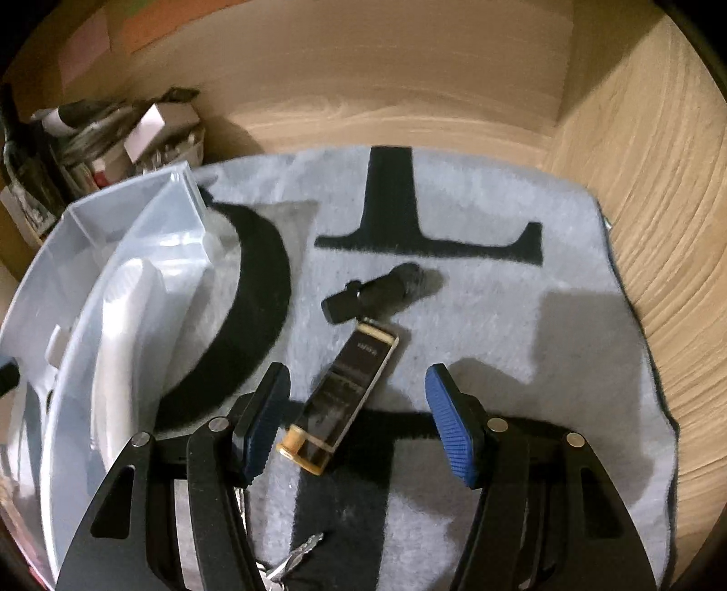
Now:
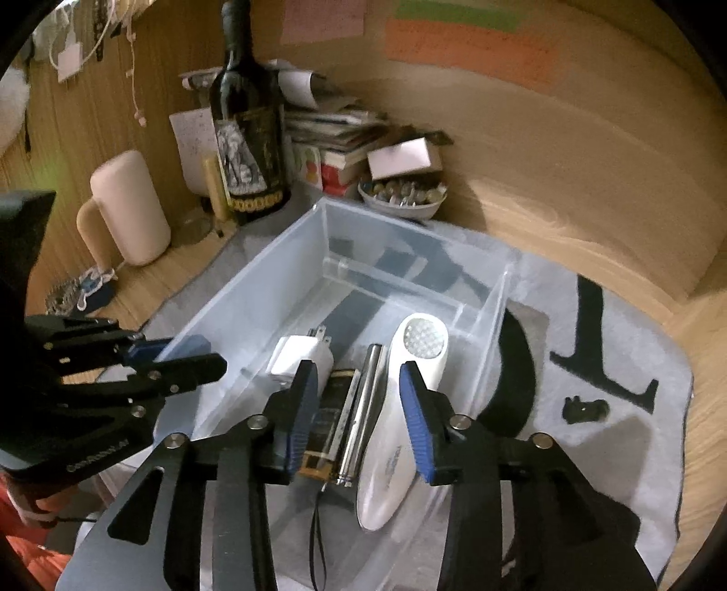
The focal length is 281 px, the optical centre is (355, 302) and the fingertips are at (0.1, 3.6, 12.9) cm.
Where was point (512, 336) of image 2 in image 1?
[260, 240]
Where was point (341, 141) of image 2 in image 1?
[92, 148]
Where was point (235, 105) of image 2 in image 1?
[15, 167]
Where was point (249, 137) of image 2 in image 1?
[28, 186]
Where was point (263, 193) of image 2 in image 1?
[54, 224]
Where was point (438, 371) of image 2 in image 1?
[128, 309]
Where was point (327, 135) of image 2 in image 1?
[82, 149]
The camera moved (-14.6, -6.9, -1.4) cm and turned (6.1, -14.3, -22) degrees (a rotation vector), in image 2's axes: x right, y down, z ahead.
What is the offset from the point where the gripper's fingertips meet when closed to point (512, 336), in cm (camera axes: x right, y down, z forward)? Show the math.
Same point in image 1: (260, 240)
Lens distortion: too large to triangulate
Depth: about 22.7 cm
Right of the camera: about 14.3 cm
Down from the camera: about 3.1 cm
From the fingertips = (right, down, depth) - fingertips = (14.3, 3.1, 22.7) - (0.1, 3.6, 12.9) = (14.2, -0.5, 9.8) cm
Between the fingers? no
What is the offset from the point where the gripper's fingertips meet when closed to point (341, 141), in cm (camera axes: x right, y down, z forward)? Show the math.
Same point in image 1: (92, 148)
Lens distortion: too large to triangulate
Depth: about 26.6 cm
Right of the camera: about -1.6 cm
Down from the camera: about -17.3 cm
From the fingertips = (right, down, depth) - fingertips = (-1.6, -17.3, 26.6) - (0.1, 3.6, 12.9) = (-1.7, -20.9, 13.7) cm
Between the fingers? no
